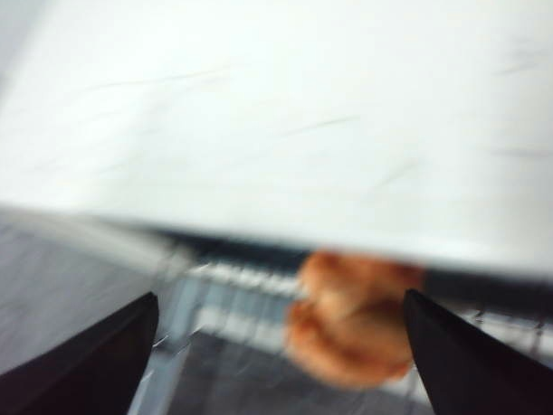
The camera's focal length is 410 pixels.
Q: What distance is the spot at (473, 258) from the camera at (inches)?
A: About 2.9 in from the camera.
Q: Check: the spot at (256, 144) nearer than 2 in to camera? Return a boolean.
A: False
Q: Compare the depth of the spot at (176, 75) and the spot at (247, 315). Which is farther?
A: The spot at (247, 315), it's more distant.
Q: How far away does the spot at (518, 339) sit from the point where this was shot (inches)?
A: The camera is 7.8 in from the spot at (518, 339).
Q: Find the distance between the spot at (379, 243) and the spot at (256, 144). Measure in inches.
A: About 1.7 in, straight-line.
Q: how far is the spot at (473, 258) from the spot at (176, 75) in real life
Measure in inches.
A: About 4.4 in, straight-line.
